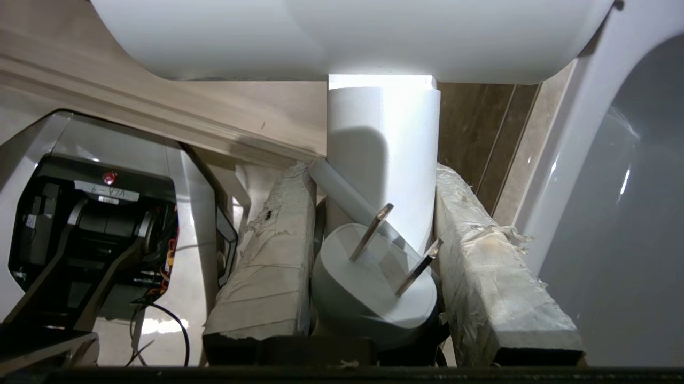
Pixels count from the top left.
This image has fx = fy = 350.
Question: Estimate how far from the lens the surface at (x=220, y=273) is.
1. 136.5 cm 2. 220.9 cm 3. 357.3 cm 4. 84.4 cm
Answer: 4

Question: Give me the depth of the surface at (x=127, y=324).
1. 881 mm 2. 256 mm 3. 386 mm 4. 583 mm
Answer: 1

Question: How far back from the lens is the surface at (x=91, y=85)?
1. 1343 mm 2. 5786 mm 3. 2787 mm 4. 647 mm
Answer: 4

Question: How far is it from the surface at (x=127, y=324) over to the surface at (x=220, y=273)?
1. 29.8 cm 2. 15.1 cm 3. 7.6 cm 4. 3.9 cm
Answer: 1

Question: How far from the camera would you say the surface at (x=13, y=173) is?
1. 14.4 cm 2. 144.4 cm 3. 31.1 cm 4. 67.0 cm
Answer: 4

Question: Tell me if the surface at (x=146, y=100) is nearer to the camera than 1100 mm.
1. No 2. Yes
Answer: 2

